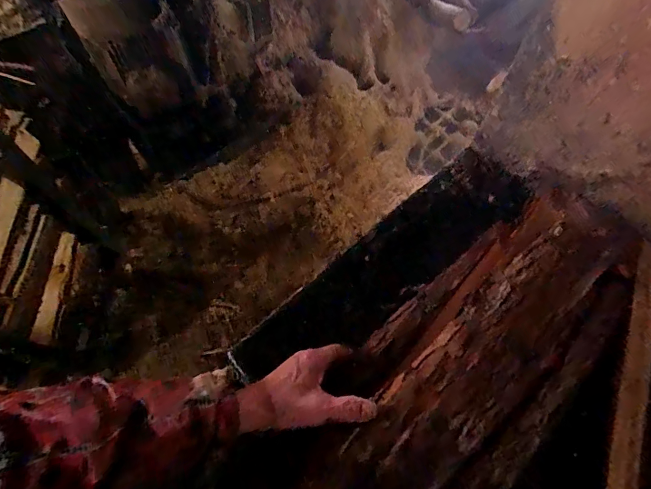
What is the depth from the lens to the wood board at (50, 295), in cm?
104.2
